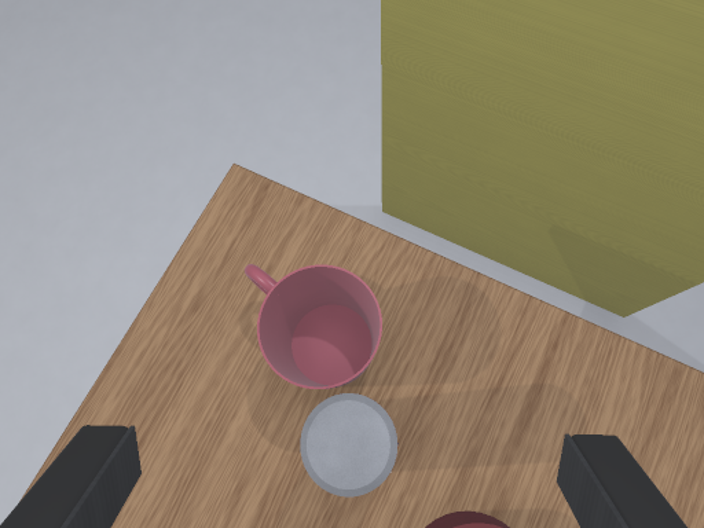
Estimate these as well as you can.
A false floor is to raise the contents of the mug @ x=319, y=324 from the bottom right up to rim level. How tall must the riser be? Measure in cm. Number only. 8.5
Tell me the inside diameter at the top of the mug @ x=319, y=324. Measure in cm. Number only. 8.1
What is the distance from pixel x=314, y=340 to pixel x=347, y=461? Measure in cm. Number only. 16.0
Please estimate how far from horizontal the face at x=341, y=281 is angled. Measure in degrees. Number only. 85
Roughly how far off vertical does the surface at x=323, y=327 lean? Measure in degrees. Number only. 90
